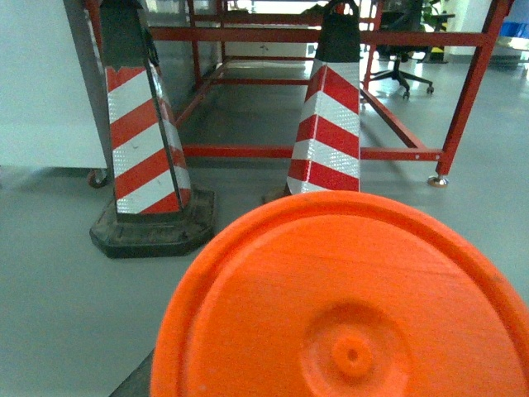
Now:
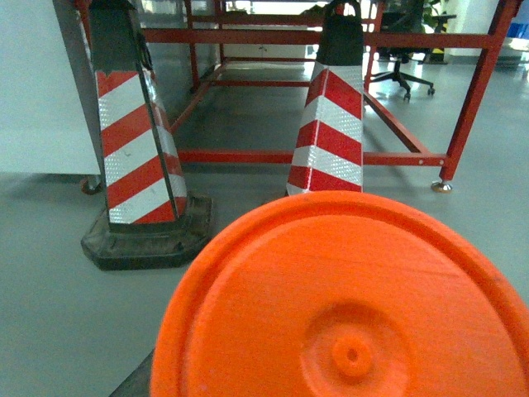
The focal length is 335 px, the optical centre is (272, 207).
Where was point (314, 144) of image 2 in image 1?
[313, 137]
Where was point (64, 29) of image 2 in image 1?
[74, 27]
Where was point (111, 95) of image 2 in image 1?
[120, 90]
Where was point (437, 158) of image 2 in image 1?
[433, 153]
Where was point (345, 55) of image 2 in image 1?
[343, 52]
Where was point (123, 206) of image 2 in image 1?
[130, 196]
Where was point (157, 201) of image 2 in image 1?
[163, 192]
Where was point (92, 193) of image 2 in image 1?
[99, 187]
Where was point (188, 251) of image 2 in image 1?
[192, 240]
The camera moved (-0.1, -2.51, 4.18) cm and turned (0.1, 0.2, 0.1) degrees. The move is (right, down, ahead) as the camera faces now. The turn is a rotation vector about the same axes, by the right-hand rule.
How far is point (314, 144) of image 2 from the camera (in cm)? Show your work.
Match in image 1: (313, 137)
Lens distortion: small
Corrected for the turn = (313, 137) rotated by (-0.1, -0.2, -0.1) degrees = (312, 138)
Disparity in y = 138 − 144 = -6 px, too small to triangulate
Estimated depth ≈ 91.8 cm
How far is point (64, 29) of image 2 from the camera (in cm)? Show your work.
Match in image 1: (74, 27)
Lens distortion: small
Corrected for the turn = (74, 27) rotated by (-0.1, -0.2, -0.1) degrees = (72, 28)
Disparity in x = 72 − 64 = 8 px, too small to triangulate
Estimated depth ≈ 100.8 cm
